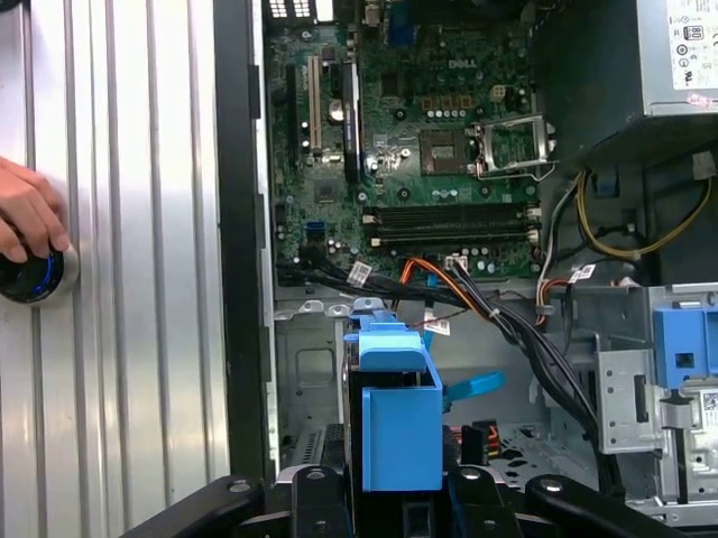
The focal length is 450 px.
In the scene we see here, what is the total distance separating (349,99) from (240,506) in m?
0.31

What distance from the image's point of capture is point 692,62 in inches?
10.73

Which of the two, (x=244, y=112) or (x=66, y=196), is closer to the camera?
(x=244, y=112)

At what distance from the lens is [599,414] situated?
26.4 cm

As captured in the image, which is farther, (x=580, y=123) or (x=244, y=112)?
(x=580, y=123)

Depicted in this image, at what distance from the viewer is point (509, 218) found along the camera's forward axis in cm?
40.3

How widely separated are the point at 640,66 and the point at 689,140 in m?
0.09

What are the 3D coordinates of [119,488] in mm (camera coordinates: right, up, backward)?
(-224, -202, -416)

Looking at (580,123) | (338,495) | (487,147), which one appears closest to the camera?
(338,495)

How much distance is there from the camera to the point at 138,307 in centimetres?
42.3

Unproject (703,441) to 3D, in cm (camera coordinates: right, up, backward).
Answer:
(20.9, -10.0, -26.4)

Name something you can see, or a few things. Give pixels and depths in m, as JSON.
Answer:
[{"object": "bay floor", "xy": [309, 376], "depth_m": 0.416}]

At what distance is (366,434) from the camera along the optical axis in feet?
0.35

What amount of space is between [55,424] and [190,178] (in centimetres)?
26.6

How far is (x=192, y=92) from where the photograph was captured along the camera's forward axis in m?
0.43

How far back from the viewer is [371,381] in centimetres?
11.7

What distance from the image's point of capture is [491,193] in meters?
0.41

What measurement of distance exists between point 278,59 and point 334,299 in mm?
229
